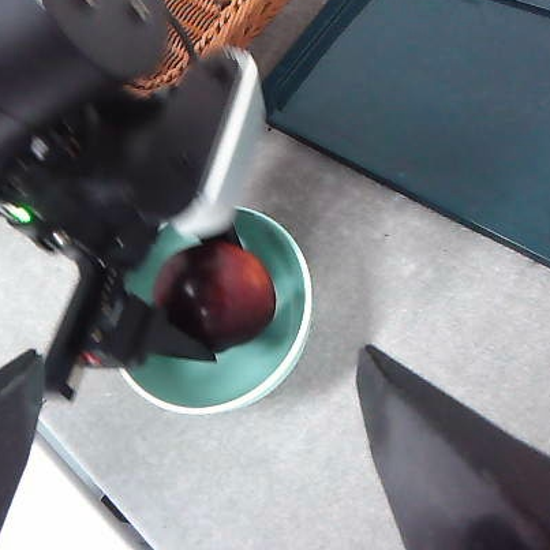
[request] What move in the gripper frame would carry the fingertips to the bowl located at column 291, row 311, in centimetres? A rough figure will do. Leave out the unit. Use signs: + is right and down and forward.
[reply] [5, 10, 19]
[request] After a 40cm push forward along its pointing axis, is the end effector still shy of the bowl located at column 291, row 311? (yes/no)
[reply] No
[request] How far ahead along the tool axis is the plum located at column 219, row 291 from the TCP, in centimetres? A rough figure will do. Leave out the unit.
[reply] 17
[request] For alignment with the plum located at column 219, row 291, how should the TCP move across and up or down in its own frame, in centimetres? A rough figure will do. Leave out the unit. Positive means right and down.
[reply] [1, 7]
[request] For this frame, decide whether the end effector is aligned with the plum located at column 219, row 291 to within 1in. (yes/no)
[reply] No
